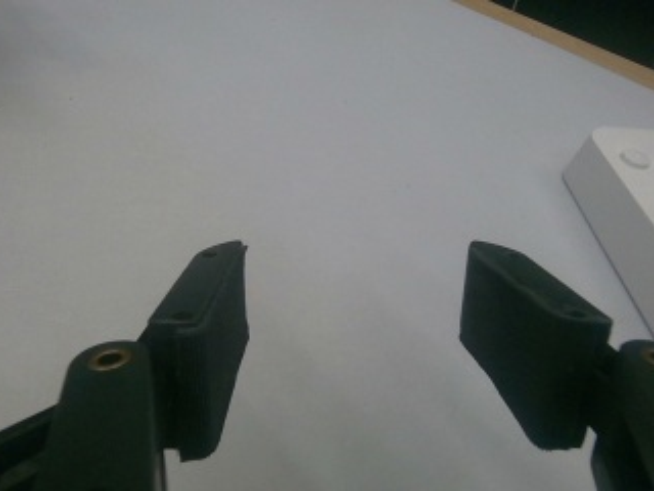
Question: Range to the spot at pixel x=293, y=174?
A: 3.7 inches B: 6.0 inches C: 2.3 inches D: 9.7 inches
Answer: D

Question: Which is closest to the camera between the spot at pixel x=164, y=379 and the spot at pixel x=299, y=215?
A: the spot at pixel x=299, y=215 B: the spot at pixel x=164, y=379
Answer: B

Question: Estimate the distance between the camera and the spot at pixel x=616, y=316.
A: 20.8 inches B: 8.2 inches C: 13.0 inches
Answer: B

